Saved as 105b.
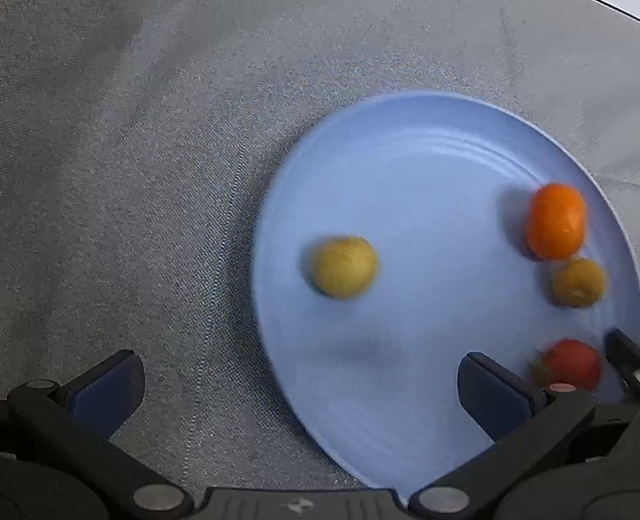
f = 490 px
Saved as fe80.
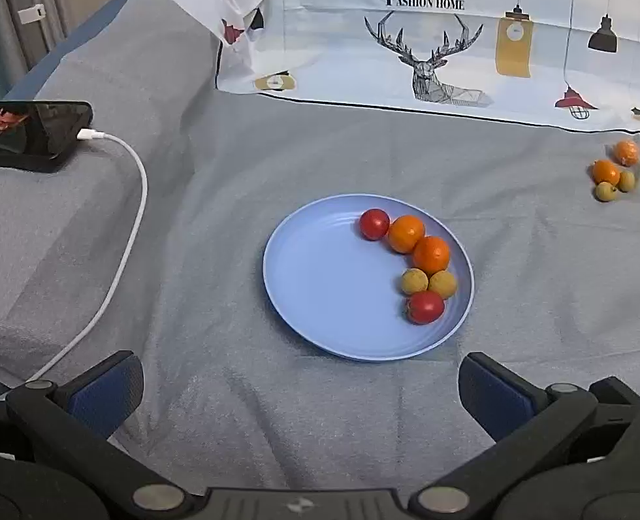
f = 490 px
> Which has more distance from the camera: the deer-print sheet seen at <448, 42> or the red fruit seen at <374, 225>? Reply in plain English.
Ranking the red fruit seen at <374, 225> and the deer-print sheet seen at <448, 42> by depth, the farther comes out as the deer-print sheet.
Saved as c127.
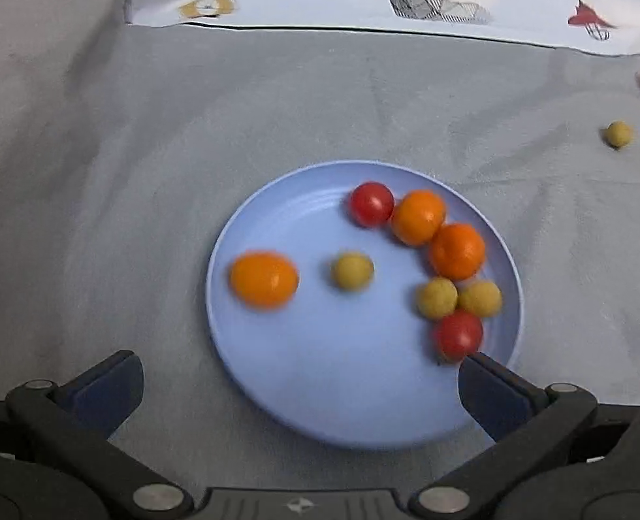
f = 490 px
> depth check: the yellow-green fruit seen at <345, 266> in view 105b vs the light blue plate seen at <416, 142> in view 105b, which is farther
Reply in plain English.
Between the light blue plate seen at <416, 142> in view 105b and the yellow-green fruit seen at <345, 266> in view 105b, the one that lies farther from the camera is the light blue plate.
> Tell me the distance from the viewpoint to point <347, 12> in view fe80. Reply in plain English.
From the lens, point <347, 12> in view fe80 is about 700 mm away.
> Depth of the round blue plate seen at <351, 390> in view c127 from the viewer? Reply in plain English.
The round blue plate seen at <351, 390> in view c127 has a depth from the camera of 277 mm.
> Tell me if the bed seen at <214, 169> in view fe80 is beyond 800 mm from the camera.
no
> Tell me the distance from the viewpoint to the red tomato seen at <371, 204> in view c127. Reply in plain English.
The depth of the red tomato seen at <371, 204> in view c127 is 326 mm.
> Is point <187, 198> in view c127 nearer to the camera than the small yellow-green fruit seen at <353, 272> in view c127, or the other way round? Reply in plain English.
Of the small yellow-green fruit seen at <353, 272> in view c127 and point <187, 198> in view c127, the camera is closer to the small yellow-green fruit seen at <353, 272> in view c127.
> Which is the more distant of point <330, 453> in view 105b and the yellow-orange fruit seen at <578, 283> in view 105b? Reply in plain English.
For point <330, 453> in view 105b versus the yellow-orange fruit seen at <578, 283> in view 105b, the deeper object is the yellow-orange fruit seen at <578, 283> in view 105b.
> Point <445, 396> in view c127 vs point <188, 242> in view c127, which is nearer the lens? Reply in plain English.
In the comparison between point <445, 396> in view c127 and point <188, 242> in view c127, the closer to the camera is point <445, 396> in view c127.
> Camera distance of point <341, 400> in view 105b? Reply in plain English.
Measured from the camera, point <341, 400> in view 105b is 187 mm away.
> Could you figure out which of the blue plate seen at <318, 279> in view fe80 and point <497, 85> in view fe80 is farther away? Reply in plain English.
Comparing how far the blue plate seen at <318, 279> in view fe80 and point <497, 85> in view fe80 are from the camera, the farther is point <497, 85> in view fe80.
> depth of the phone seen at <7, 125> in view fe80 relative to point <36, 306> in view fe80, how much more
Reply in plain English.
The front-to-back separation from point <36, 306> in view fe80 back to the phone seen at <7, 125> in view fe80 is 56 mm.
